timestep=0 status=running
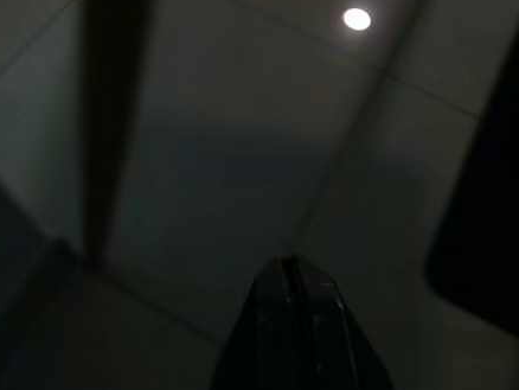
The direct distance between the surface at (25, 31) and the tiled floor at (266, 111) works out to 460 mm.
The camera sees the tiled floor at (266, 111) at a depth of 866 mm.
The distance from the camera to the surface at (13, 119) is 815 mm.
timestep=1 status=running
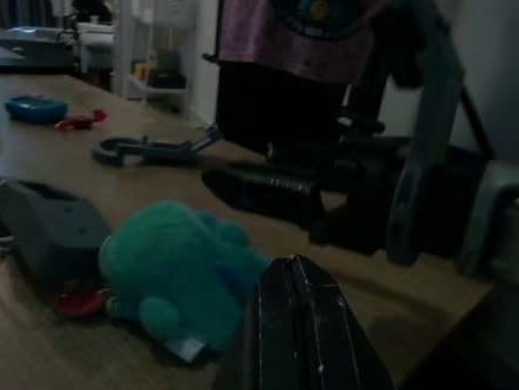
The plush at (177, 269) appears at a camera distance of 278 mm.
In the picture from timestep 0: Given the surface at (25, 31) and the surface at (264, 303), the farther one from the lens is the surface at (25, 31).
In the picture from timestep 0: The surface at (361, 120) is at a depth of 881 mm.
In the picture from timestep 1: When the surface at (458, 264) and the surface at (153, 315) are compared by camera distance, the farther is the surface at (153, 315).
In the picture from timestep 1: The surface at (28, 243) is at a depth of 303 mm.
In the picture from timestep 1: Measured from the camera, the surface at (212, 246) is 288 mm away.
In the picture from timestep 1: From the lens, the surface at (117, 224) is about 396 mm away.
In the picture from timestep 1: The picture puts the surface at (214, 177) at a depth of 287 mm.
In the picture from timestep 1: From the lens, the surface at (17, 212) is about 323 mm away.
